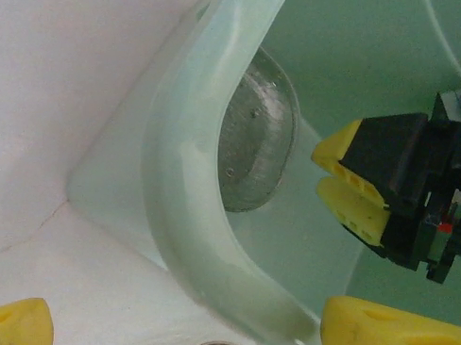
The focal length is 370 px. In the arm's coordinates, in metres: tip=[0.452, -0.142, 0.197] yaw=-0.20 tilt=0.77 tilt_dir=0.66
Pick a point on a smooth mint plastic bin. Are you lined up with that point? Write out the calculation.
Smooth mint plastic bin: at (371, 33)
Where the gripper would land if lowered vertically: (186, 316)
Offset right in the picture ≈ 0.204 m
Offset up in the picture ≈ 0.159 m
Picture right, in the arm's axes = (cos(yaw), sin(yaw)) = (cos(-0.20), sin(-0.20)) = (0.980, -0.199)
Picture up, in the arm's axes = (-sin(yaw), cos(yaw)) = (0.199, 0.980)
Move = offset right · picture right + offset up · picture up = 0.204 · (0.980, -0.199) + 0.159 · (0.199, 0.980) = (0.232, 0.115) m
Goal = tip + move = (0.452, -0.142) + (0.232, 0.115) = (0.684, -0.027) m
Length of the move = √(0.232² + 0.115²) = 0.259 m
Lined up (within 0.02 m)? 0.259 ≥ 0.02, so no
